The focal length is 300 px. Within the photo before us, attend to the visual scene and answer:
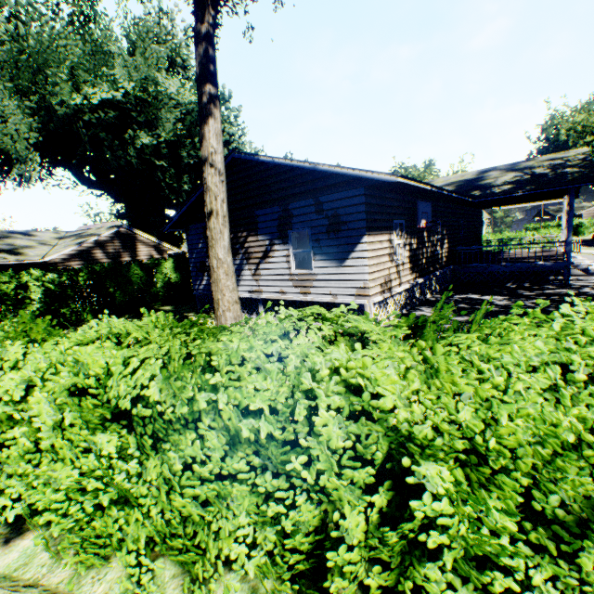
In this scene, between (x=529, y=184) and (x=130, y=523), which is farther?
(x=529, y=184)

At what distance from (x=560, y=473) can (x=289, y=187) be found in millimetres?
10293

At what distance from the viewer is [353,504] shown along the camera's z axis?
216 cm

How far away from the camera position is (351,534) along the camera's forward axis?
1895 millimetres

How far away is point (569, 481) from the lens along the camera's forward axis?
65.5 inches

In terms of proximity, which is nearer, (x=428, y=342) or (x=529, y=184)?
(x=428, y=342)

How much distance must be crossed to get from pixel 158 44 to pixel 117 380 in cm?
4120

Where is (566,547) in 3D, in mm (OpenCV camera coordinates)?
(1454, 1349, 1602)

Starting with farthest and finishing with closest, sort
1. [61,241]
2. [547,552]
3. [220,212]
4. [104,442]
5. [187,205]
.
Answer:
[61,241] → [187,205] → [220,212] → [104,442] → [547,552]

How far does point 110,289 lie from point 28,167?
16.7 m

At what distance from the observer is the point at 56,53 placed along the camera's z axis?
1728 cm

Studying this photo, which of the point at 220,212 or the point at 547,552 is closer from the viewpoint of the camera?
the point at 547,552

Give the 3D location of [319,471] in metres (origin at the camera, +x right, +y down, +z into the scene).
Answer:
(0.17, 1.32, 2.23)

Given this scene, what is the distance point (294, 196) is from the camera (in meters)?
10.5

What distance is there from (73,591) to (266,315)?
3.10m

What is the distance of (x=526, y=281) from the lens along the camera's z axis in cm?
1480

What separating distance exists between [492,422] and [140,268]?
63.3 ft

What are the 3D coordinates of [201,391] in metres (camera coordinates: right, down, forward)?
(-0.74, 0.73, 2.31)

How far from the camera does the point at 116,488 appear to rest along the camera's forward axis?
2.32 meters

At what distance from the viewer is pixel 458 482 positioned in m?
1.79

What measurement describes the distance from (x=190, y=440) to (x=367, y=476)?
1.35 meters

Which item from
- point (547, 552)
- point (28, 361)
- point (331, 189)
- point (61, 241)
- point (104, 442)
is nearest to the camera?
point (547, 552)

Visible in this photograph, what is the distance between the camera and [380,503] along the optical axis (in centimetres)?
200
